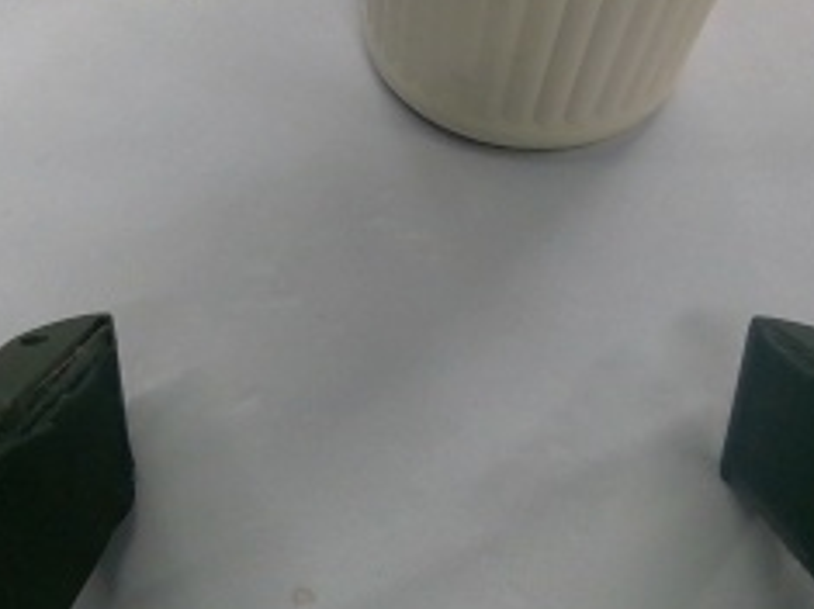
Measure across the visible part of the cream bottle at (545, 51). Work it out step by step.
Real span: about 5.1 cm
Edge pixels: (368, 51), (687, 51)
Span in the image = 687 - 368 = 319 px
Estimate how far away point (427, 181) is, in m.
0.123
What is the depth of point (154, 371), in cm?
10.9
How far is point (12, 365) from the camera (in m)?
0.077
